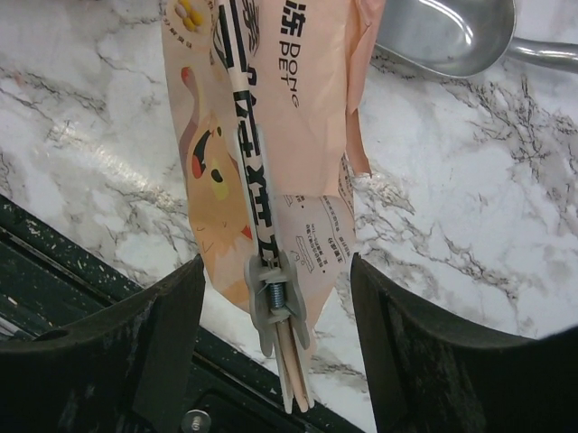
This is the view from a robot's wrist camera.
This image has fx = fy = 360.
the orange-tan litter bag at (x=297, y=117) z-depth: 18.4 cm.
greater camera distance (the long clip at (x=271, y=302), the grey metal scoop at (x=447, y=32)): The grey metal scoop.
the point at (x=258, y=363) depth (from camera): 34.8 cm.
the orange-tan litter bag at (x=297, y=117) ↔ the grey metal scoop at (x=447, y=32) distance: 20.5 cm.
